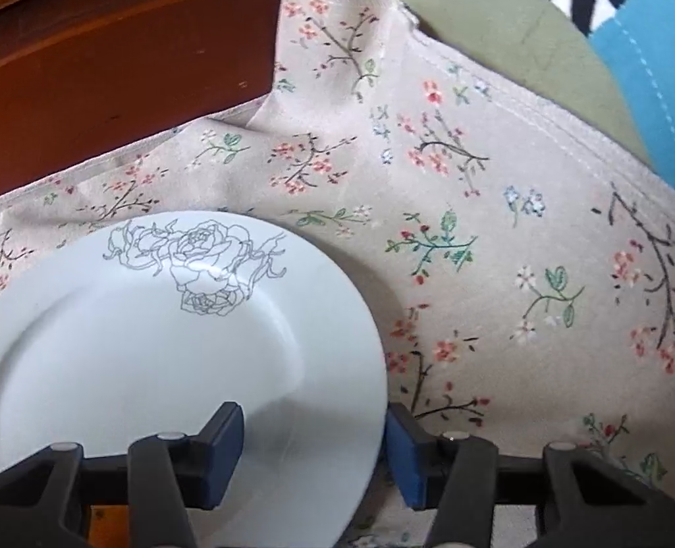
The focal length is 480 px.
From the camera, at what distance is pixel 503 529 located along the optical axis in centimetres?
13.0

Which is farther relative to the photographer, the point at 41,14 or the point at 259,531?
the point at 41,14

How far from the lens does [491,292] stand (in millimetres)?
196

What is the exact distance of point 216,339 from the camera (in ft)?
0.558

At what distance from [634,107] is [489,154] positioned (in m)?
0.072

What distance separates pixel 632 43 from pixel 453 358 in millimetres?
128

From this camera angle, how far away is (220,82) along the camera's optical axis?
298 mm

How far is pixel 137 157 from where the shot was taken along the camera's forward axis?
0.998 feet

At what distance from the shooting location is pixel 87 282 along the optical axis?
0.622ft

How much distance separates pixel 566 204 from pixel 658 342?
2.09 inches

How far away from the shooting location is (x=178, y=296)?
189mm

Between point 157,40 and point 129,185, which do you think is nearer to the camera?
point 157,40

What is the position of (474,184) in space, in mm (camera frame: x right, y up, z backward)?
(57, 38, -197)

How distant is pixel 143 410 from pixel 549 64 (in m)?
0.177

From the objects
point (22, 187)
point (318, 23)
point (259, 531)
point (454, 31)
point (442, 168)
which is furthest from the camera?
point (22, 187)

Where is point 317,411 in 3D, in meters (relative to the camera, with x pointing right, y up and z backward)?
(-0.006, -0.040, -0.140)

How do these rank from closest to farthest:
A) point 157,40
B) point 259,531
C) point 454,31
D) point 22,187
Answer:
point 259,531
point 454,31
point 157,40
point 22,187

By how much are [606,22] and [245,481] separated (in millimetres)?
164

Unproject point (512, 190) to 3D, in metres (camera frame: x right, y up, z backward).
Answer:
(0.065, 0.031, -0.174)

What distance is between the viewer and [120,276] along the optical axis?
0.193 meters

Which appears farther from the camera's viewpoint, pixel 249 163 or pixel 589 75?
pixel 249 163

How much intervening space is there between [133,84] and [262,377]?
0.223m

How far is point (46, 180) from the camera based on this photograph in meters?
0.290
